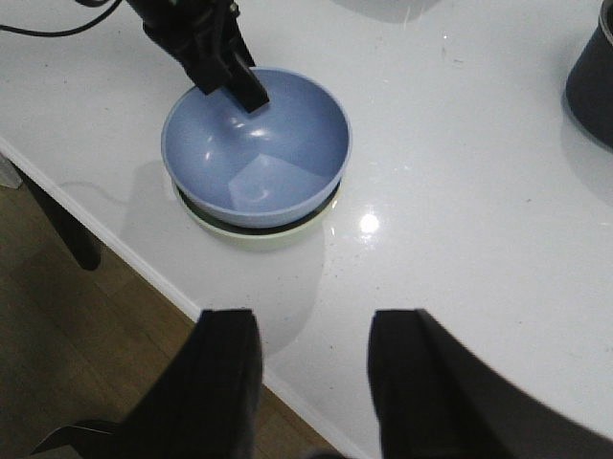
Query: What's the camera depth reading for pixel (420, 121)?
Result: 480 mm.
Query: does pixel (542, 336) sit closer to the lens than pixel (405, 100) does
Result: Yep.
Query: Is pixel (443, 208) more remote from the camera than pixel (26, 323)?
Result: Nope.
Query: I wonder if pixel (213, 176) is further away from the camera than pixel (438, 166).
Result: Nope.
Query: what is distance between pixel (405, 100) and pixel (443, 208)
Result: 138 mm.
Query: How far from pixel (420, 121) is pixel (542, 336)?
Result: 231 mm.
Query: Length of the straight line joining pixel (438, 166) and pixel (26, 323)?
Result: 1086 mm.
